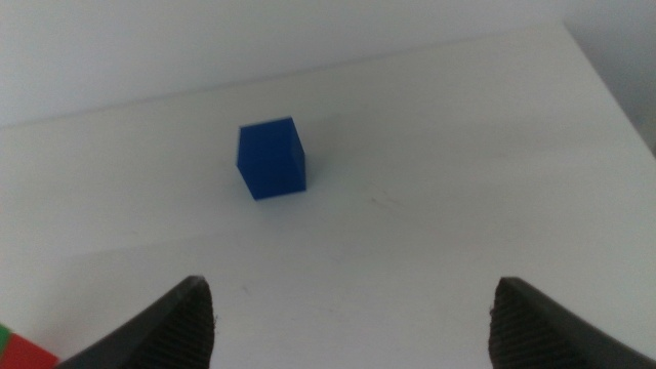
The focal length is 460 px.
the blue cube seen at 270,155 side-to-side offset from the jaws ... 55 millimeters to the left
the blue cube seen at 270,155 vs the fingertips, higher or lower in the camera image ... higher
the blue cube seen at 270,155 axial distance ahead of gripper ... 276 millimeters
